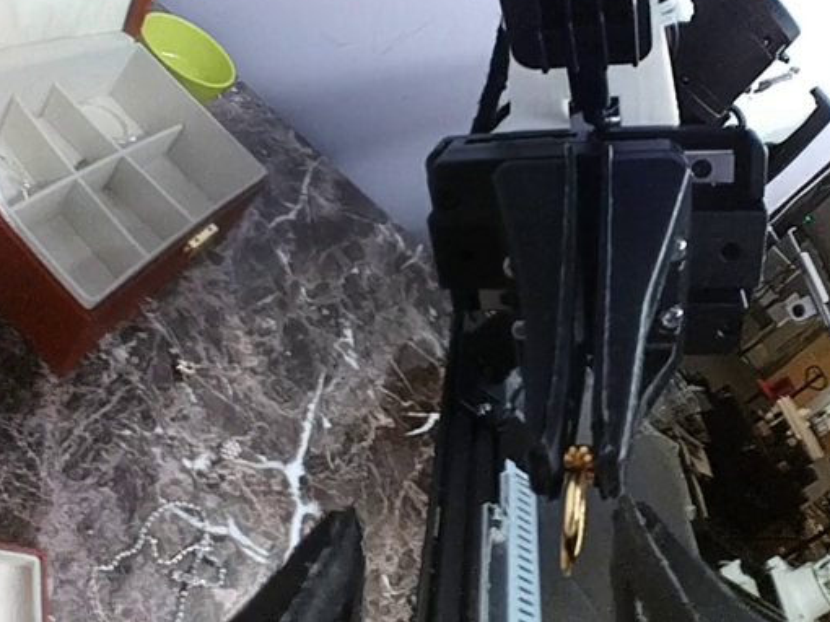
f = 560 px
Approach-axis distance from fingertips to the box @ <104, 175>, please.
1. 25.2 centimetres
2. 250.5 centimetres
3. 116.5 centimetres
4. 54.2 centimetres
1
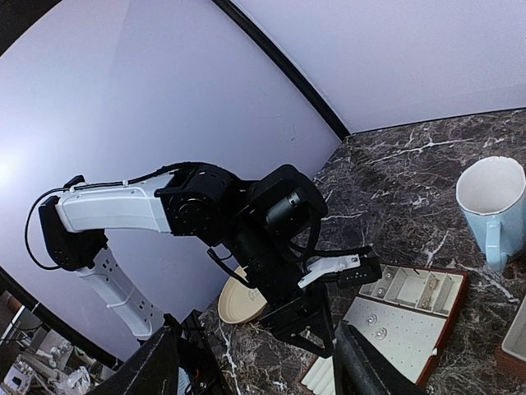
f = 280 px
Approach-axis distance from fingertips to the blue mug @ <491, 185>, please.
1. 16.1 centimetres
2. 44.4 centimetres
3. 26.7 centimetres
1
